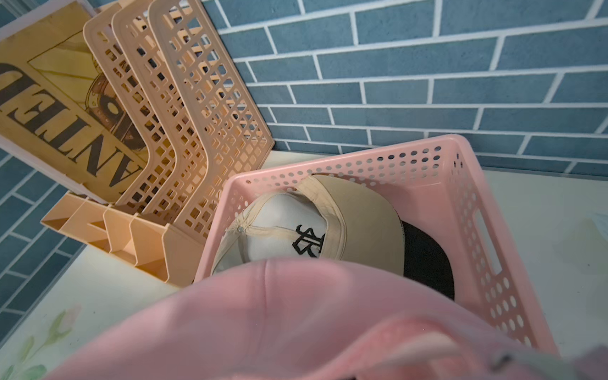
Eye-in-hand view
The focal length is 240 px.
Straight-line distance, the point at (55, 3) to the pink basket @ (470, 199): 0.625m.
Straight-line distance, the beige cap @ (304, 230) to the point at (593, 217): 0.352m.
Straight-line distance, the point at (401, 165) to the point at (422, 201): 0.060m.
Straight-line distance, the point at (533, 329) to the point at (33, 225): 0.830m.
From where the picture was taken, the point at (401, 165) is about 0.338m away.
